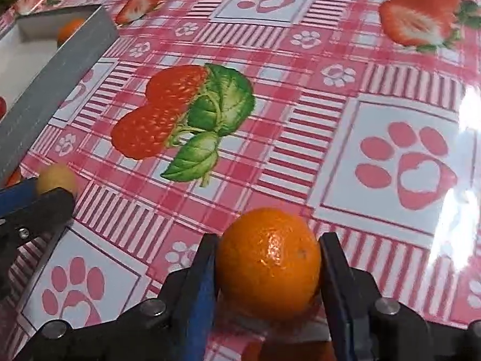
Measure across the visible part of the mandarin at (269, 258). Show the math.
Physical size ≈ 3.7 cm
Edges: (262, 320), (276, 208)
Size in the image = sqrt((276 - 262)^2 + (320 - 208)^2) = 113 px
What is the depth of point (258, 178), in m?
0.156
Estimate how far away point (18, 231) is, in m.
0.119
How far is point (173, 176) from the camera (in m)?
0.167
